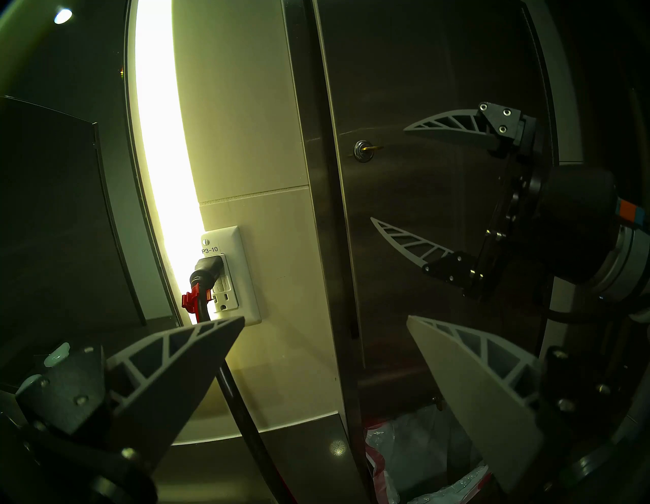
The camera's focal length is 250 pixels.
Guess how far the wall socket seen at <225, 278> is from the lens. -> 273 mm
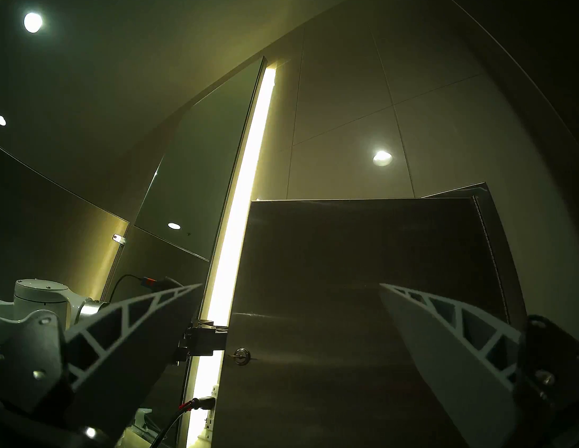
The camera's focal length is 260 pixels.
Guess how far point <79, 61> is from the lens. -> 1272 mm
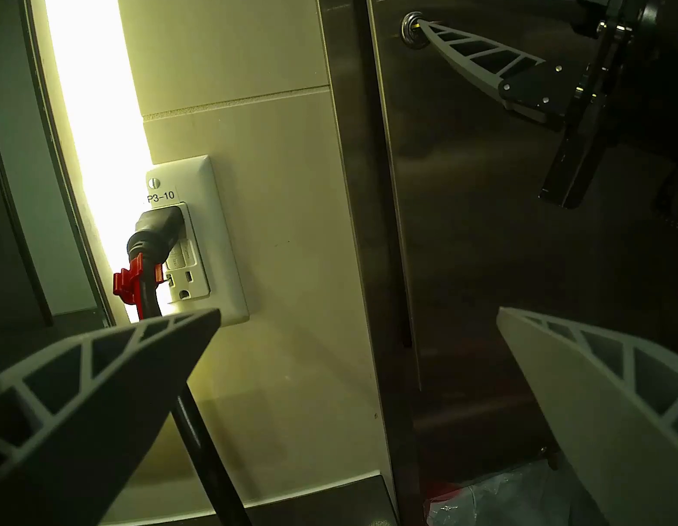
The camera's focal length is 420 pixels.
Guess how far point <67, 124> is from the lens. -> 211 mm
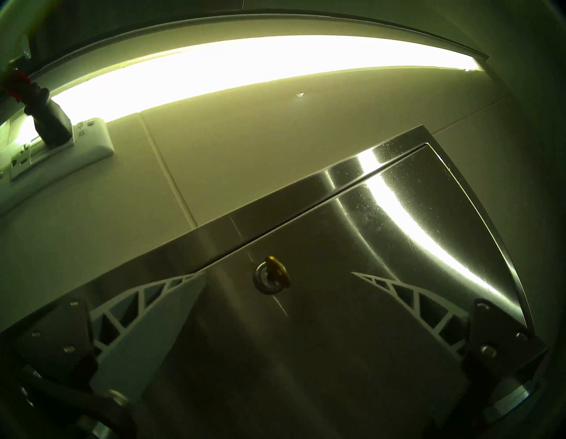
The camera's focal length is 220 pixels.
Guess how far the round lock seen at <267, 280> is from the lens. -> 139 mm
